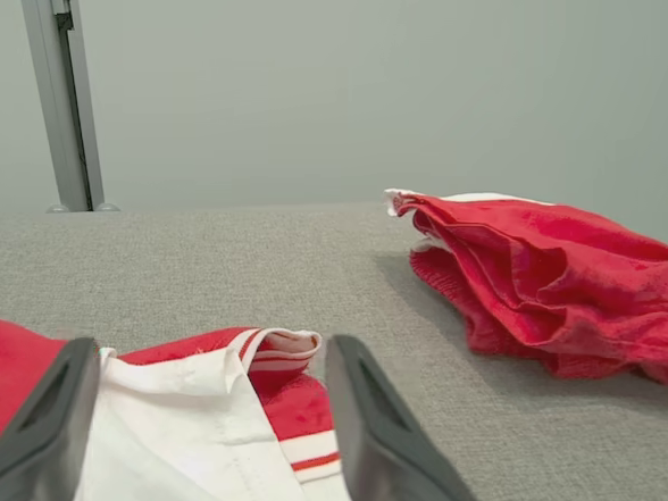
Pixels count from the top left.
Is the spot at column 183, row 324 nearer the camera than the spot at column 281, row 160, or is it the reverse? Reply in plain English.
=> The spot at column 183, row 324 sits closer.
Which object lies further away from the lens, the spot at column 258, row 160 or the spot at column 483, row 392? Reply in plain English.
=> Farther: the spot at column 258, row 160
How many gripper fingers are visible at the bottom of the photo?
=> Two gripper fingers
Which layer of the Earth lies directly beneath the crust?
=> The mantle
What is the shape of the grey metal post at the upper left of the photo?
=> Long, straight and narrow
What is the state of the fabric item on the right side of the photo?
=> It is crumpled into a heap.
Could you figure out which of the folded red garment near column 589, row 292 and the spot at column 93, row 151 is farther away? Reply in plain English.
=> The spot at column 93, row 151 is more distant.
